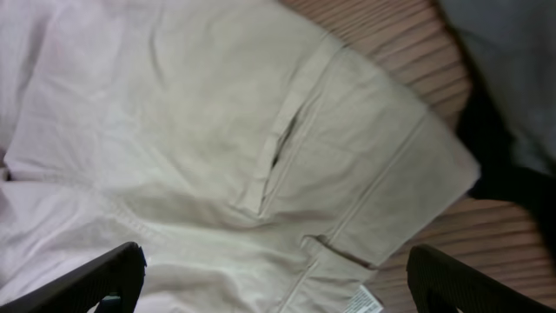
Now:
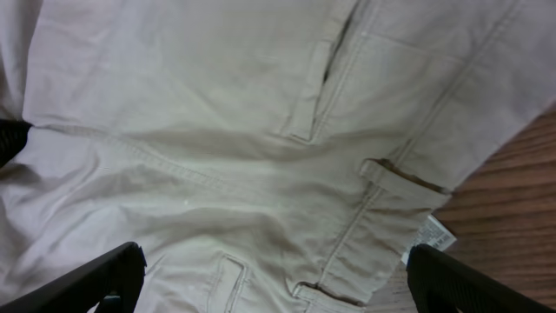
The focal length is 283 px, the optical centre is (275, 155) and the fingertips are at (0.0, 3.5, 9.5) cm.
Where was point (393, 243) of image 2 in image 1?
[330, 309]
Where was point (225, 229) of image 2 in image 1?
[185, 284]
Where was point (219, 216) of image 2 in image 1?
[180, 272]
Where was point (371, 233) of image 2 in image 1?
[311, 298]
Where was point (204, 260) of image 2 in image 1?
out of view
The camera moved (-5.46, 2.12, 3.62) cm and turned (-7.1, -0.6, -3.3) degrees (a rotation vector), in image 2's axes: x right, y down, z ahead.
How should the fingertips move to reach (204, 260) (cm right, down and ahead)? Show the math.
In image 1: out of view, so can't triangulate
Estimated depth ≈ 24.0 cm
Right of the camera = (x - centre x) * depth / focal length = (204 - 275) * 24.0 / 283 = -6.0 cm
Down from the camera = (y - centre y) * depth / focal length = (260 - 155) * 24.0 / 283 = 8.9 cm
Offset = (right, down, depth) - fingertips = (-6.0, 8.9, 24.0) - (0.0, 3.5, 9.5) = (-6.0, 5.4, 14.5) cm
Between the fingers? no
